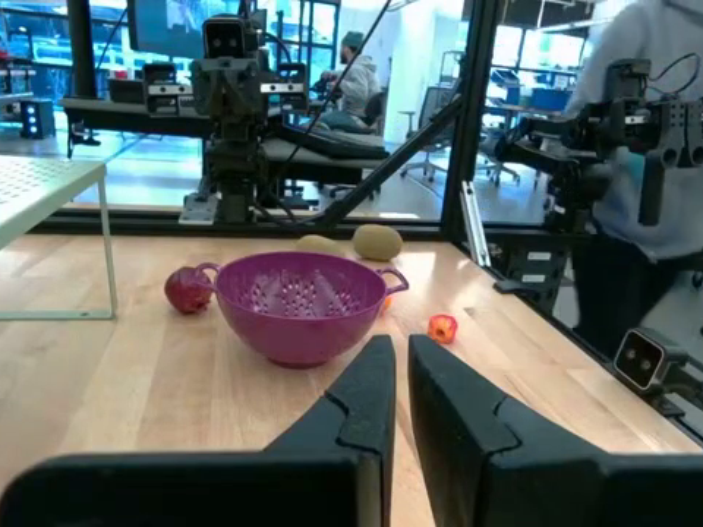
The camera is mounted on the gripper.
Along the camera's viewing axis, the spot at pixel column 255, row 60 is 52.7 centimeters out.
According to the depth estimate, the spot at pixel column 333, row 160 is 114.8 centimeters from the camera.
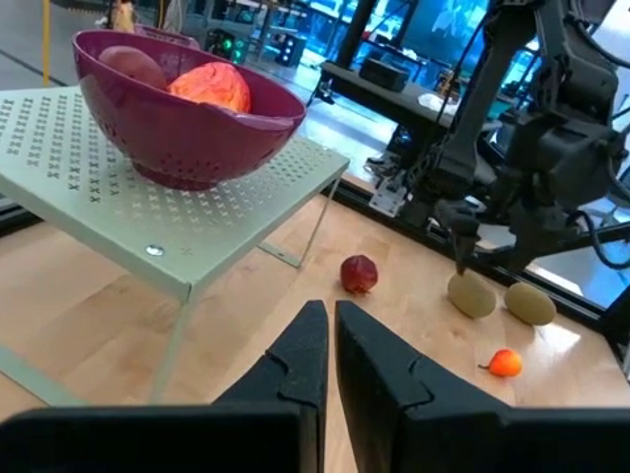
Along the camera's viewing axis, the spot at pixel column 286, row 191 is 34.6 centimeters out.
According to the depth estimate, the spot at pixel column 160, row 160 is 23.8 centimeters from the camera.
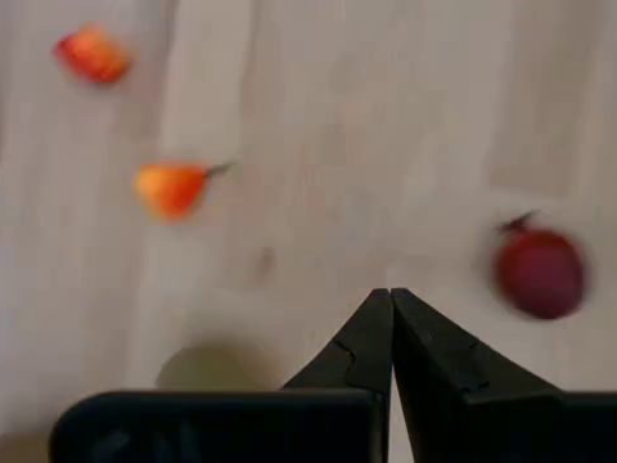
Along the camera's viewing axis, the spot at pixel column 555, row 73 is 21.9 centimeters out.
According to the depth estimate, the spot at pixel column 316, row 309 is 24.4 centimeters from the camera.
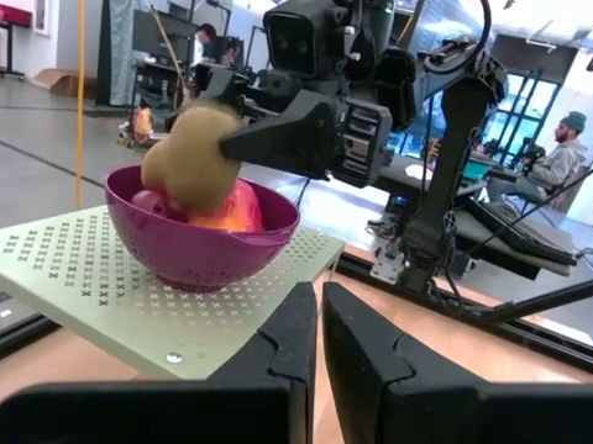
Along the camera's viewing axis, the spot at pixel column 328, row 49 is 30.0 centimeters out.
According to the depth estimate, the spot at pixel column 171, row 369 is 22.2 centimeters from the camera.
